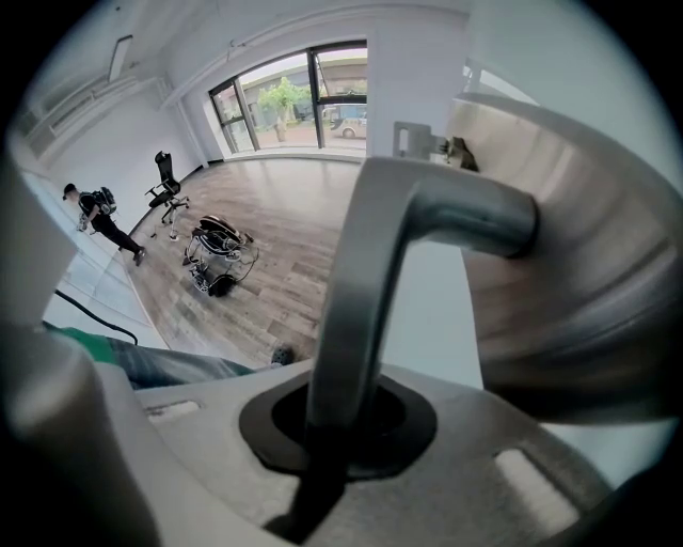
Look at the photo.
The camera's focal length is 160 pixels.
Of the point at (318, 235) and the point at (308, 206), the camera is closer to the point at (318, 235).
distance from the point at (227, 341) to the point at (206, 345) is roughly 20 cm
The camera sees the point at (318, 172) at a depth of 213 cm.
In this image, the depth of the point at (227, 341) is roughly 93 cm.
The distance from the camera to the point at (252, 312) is 106 cm.
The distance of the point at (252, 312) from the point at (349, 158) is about 256 cm.
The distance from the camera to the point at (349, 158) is 229 cm.
